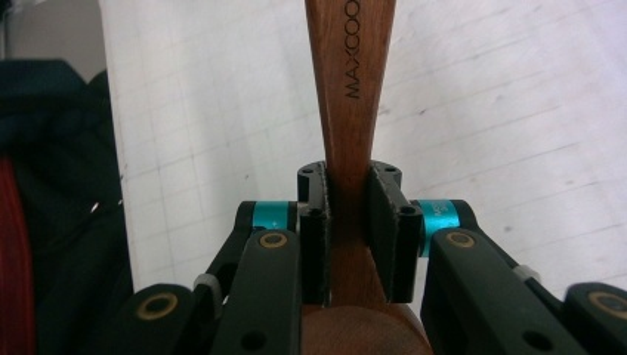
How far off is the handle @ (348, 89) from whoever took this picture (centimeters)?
7.8 centimeters
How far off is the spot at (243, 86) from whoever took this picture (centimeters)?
19.3 centimeters
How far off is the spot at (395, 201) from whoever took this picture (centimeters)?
7.9 centimeters
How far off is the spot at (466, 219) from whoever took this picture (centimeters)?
7.9 centimeters
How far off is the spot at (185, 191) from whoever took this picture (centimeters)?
18.8 centimeters
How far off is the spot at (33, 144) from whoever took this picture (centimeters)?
30.9 centimeters
